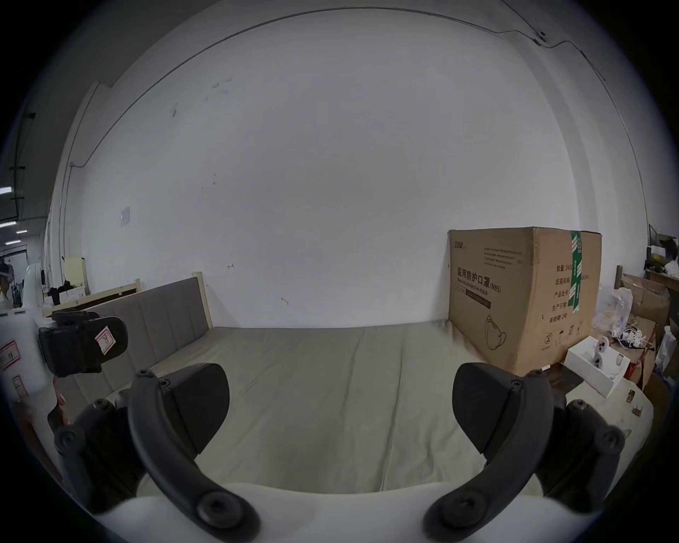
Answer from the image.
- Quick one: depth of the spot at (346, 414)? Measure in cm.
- 46.8 cm
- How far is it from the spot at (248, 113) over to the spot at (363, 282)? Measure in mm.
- 1296 mm
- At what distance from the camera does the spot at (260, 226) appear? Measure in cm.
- 104.8 cm
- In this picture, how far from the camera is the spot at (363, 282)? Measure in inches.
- 41.0 in
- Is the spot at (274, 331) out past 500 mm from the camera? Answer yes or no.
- yes
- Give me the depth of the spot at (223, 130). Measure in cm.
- 97.5 cm
